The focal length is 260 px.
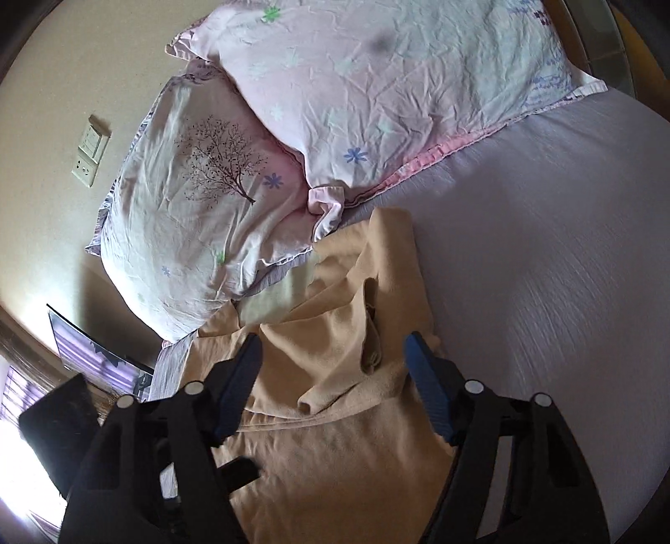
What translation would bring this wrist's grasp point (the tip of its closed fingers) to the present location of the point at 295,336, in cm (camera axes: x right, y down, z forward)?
(-3.7, 2.1, 10.5)

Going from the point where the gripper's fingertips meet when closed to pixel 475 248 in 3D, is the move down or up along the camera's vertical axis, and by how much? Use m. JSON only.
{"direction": "up", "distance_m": 0.057}

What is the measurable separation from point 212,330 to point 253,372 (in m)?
0.330

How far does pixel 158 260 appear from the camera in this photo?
0.337 metres

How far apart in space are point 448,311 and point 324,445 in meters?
0.140

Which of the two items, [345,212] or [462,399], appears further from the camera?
[345,212]

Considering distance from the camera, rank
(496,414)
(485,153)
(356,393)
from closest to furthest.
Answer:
(496,414) < (356,393) < (485,153)

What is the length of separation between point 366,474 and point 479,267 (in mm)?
170

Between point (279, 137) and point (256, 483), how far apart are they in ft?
1.253

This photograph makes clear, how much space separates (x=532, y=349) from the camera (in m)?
0.117

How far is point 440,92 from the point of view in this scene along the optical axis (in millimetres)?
190

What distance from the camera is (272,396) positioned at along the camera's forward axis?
21.1 centimetres

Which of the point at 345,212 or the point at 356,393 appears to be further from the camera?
the point at 345,212

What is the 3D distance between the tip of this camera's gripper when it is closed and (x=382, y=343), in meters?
0.042

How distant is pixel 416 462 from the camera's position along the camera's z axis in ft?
0.387

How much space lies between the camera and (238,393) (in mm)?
85

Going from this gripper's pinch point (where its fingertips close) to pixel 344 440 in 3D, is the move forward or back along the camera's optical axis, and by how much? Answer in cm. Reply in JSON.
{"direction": "forward", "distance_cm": 3.2}

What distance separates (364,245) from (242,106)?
0.243m

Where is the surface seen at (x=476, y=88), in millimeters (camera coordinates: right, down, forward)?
(147, -191, 182)

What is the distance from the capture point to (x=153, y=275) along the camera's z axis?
355mm

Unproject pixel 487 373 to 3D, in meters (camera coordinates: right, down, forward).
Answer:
(0.095, 0.061, 0.130)

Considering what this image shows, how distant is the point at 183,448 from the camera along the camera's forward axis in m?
0.049

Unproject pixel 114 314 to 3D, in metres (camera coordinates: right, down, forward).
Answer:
(-0.789, 0.146, 0.666)

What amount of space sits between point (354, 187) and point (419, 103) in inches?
5.08

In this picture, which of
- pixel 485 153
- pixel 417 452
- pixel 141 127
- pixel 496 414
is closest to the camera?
pixel 496 414

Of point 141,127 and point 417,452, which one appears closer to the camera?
point 417,452

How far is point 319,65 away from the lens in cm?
18.5
